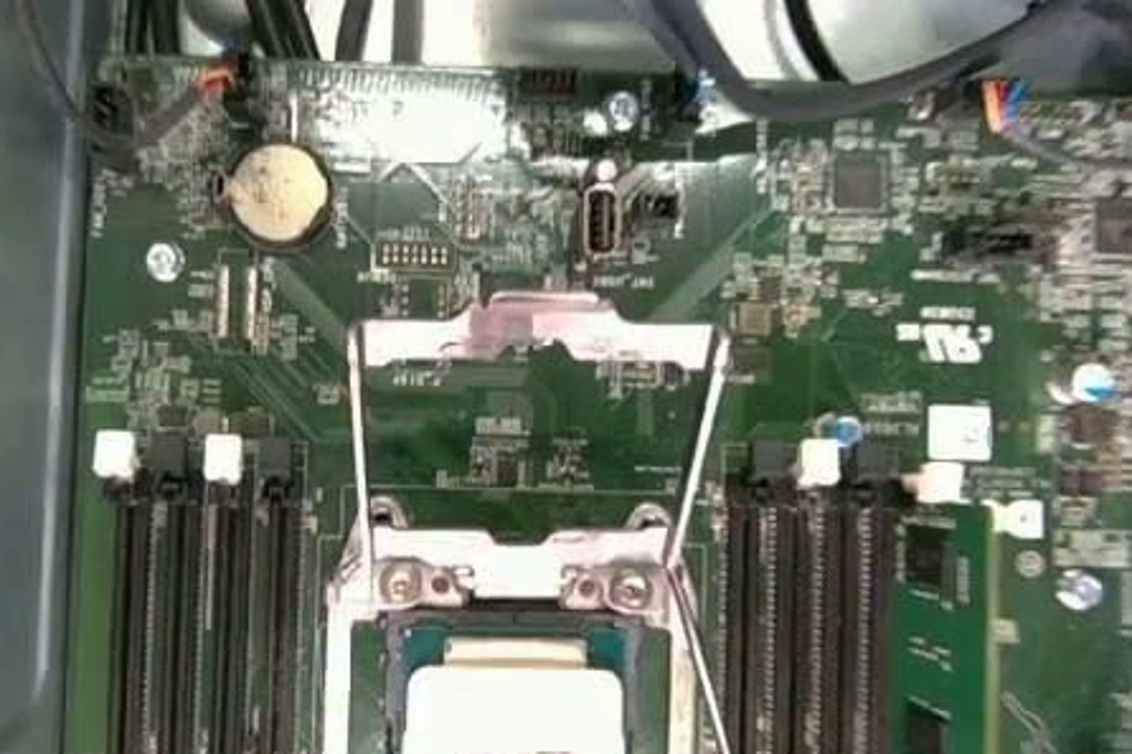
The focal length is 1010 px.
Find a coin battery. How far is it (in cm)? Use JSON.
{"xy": [272, 191], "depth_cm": 20.5}
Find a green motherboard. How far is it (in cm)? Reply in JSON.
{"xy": [854, 288], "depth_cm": 21.4}
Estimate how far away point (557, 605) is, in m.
0.204
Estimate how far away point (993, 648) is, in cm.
17.9
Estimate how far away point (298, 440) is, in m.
0.208
